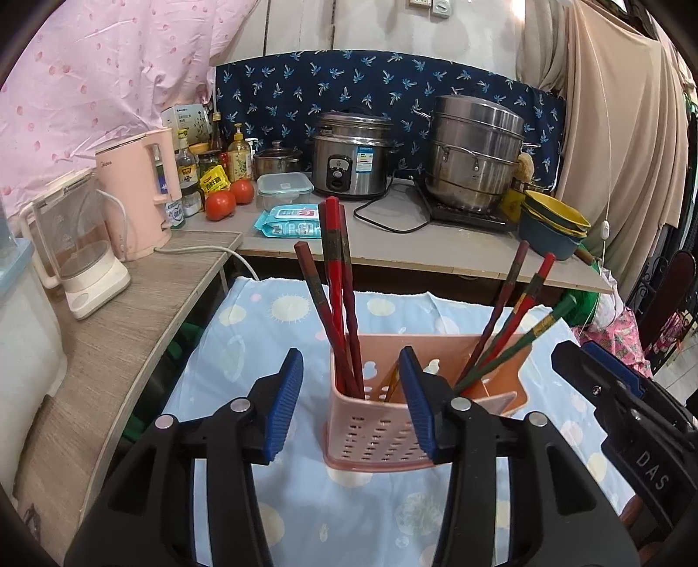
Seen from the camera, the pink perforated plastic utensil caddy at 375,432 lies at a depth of 17.6 centimeters.
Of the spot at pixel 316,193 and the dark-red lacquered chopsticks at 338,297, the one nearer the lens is the dark-red lacquered chopsticks at 338,297.
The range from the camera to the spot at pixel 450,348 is 21.3 centimeters.
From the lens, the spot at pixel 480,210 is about 68.0 centimeters away.
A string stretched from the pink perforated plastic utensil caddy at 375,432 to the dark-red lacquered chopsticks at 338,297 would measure 10.4 centimeters.
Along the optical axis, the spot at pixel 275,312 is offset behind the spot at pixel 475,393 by 19.9 centimeters.
